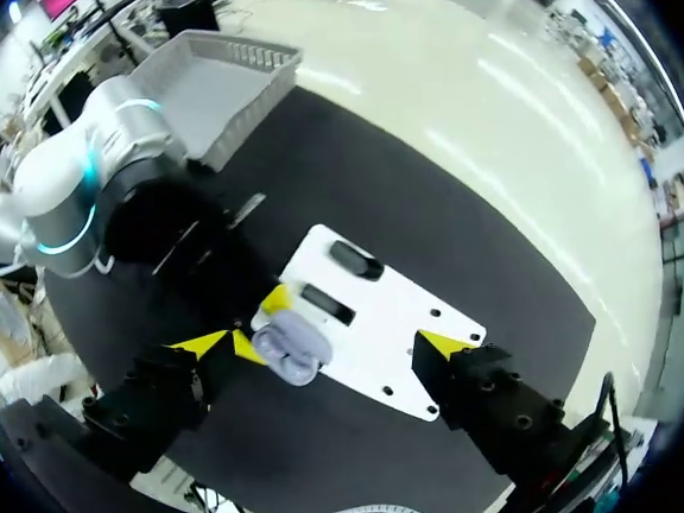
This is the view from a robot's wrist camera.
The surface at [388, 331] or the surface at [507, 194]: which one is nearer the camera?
The surface at [388, 331]
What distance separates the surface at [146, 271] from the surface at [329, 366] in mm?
296 millimeters
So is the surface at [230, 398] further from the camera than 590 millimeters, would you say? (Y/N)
N
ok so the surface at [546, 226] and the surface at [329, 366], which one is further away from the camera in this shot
The surface at [546, 226]
